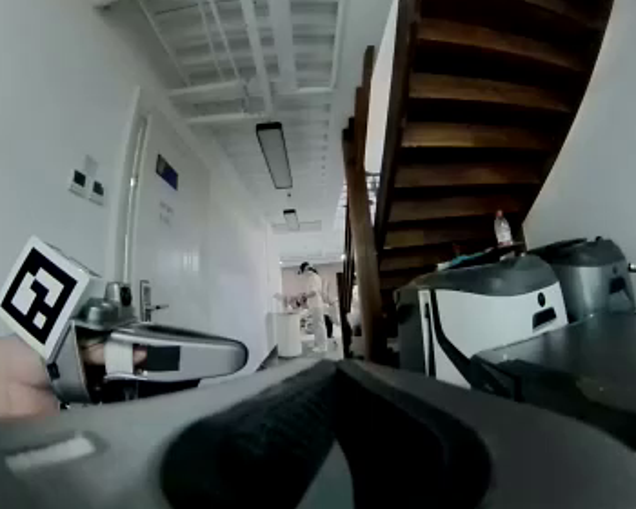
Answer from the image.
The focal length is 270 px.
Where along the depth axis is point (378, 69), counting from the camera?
about 148 centimeters
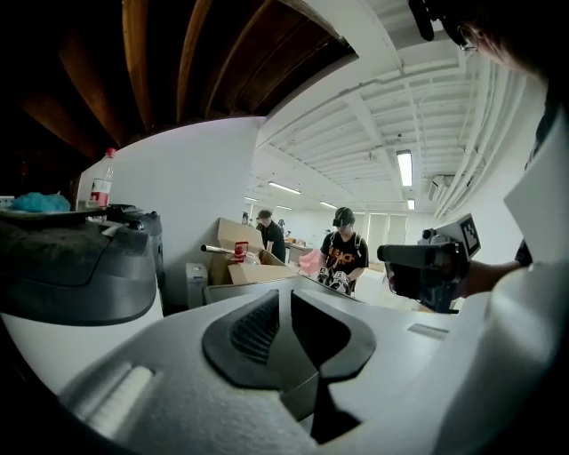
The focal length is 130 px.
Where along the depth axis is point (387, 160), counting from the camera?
about 171 centimeters
